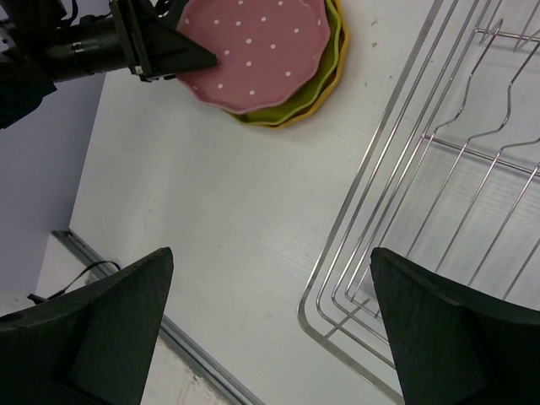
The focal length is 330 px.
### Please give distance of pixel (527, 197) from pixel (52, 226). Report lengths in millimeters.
908

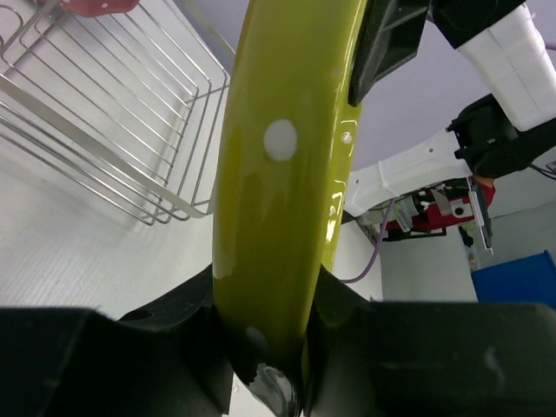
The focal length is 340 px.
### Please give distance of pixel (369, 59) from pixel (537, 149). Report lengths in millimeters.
389

